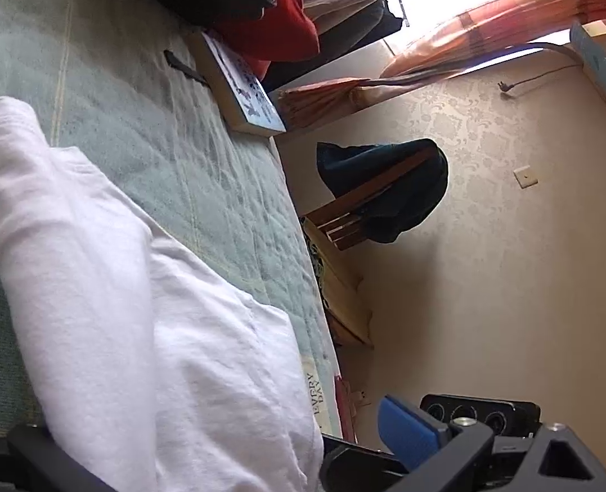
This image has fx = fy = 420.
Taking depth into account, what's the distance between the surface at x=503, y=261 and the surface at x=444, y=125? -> Estimated: 64.6 cm.
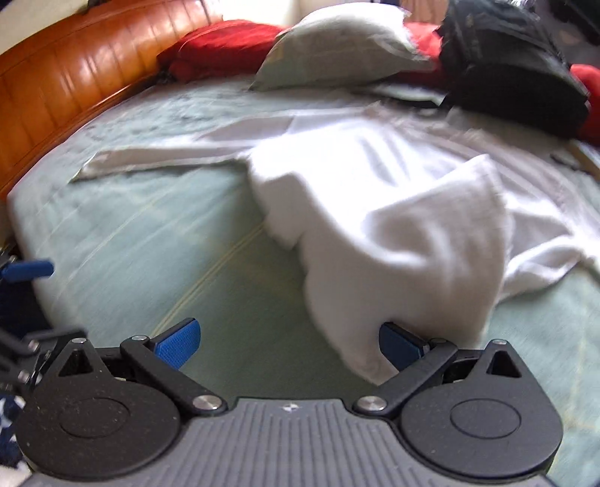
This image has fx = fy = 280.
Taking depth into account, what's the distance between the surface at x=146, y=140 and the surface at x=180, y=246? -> Estimated: 36.8 cm.
